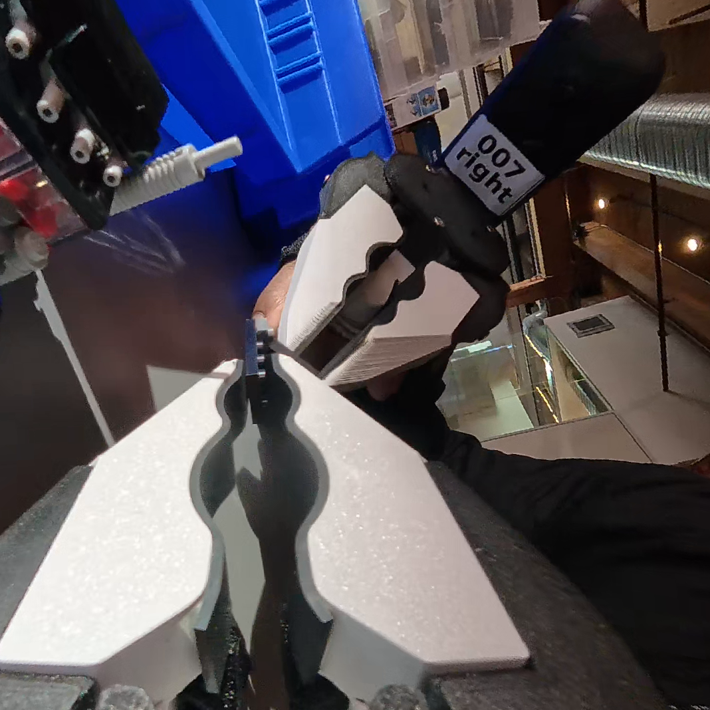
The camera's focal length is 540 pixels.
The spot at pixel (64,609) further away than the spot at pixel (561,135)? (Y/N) N
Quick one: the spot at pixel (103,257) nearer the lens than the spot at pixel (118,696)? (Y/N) N
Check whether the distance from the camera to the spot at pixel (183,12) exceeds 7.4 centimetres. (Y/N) Y
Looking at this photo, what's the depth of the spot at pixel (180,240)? Close to 24.9 centimetres.
